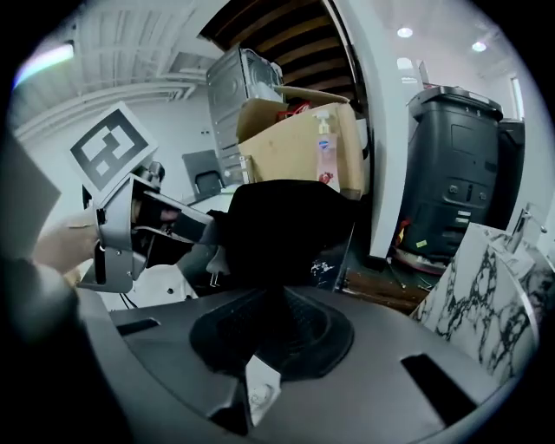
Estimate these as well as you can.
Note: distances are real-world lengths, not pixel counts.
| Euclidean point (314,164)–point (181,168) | 235 centimeters. |
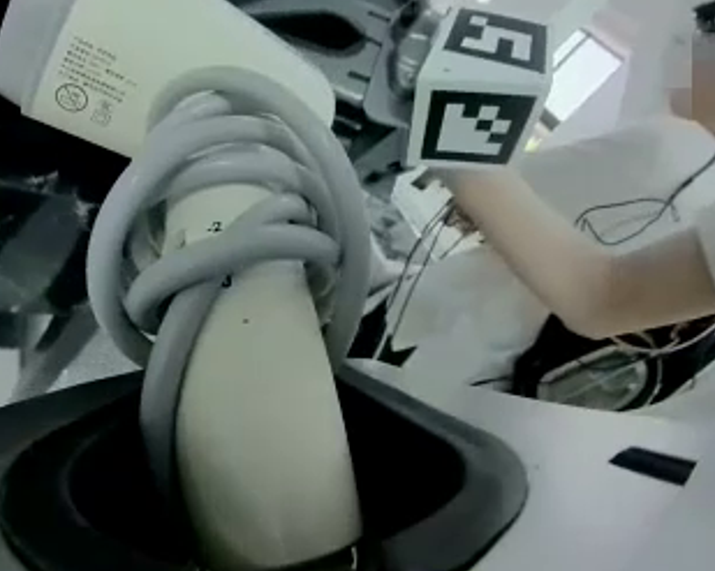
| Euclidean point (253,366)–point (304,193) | 5 centimeters. |
